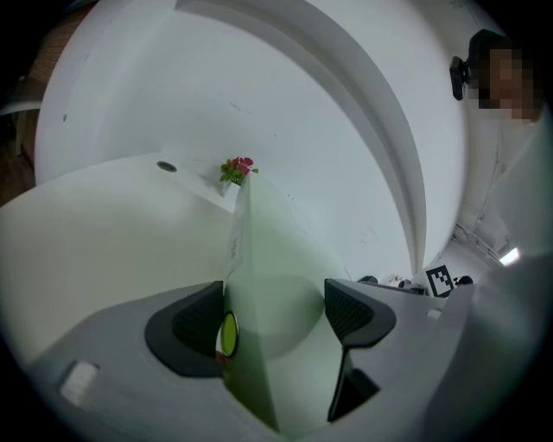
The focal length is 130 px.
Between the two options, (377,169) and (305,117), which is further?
(377,169)

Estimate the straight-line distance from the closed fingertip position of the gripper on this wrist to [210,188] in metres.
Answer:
0.430

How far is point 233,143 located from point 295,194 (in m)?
0.328

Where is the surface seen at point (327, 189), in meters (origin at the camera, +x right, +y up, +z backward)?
(0.247, 0.145, -0.595)

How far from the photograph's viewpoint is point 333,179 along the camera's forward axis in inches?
22.75

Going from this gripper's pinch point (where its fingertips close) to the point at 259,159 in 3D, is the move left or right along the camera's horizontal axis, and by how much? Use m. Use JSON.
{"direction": "left", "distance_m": 0.072}

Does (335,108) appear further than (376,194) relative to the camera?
No

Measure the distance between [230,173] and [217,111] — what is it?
24.1 centimetres

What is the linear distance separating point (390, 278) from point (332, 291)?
246.5 cm

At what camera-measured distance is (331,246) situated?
78.9cm

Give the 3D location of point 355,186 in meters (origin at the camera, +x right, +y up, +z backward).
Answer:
(0.424, 0.175, -0.627)

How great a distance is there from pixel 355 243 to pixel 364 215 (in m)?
0.221

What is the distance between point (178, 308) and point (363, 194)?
844mm

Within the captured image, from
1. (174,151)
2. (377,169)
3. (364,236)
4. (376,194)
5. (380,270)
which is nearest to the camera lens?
(174,151)

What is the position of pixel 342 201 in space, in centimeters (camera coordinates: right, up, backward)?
(35.3, 9.6, -64.9)

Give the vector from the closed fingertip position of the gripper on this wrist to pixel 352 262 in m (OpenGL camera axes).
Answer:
(0.624, -0.307, -0.849)

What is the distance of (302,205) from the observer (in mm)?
605

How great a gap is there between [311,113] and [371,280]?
1.660 m

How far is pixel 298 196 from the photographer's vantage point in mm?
578

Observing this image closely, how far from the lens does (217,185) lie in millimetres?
477

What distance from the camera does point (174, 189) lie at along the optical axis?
28.5 centimetres

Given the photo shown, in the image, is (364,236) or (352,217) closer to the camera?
(352,217)

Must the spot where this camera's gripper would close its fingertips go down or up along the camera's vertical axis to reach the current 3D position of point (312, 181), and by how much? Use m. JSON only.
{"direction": "up", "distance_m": 0.223}

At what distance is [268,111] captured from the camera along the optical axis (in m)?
0.396

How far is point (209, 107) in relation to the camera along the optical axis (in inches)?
13.48

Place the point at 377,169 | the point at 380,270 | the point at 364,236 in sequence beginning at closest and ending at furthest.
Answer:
the point at 377,169 → the point at 364,236 → the point at 380,270

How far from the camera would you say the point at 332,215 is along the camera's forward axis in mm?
674
